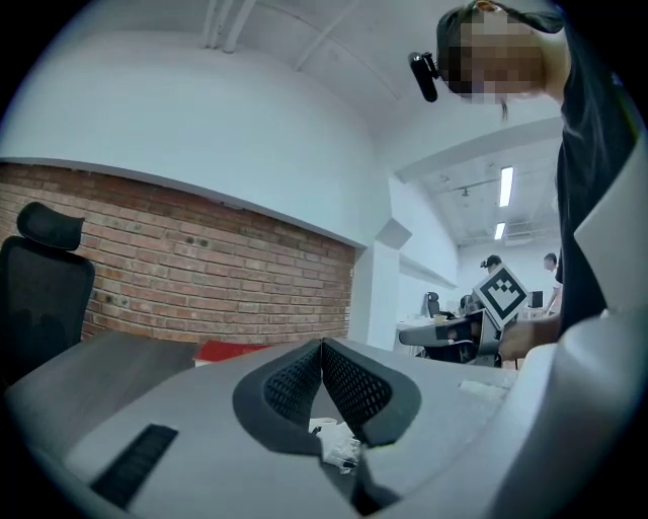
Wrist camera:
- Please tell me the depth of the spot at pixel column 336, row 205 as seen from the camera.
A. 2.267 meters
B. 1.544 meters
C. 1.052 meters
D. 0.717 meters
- C
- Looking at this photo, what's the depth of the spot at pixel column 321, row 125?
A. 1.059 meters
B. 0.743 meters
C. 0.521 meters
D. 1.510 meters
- A
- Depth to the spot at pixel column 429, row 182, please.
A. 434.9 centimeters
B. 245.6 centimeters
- B
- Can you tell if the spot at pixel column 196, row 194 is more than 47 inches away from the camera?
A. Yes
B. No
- B
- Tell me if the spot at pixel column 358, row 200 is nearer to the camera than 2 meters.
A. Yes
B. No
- A
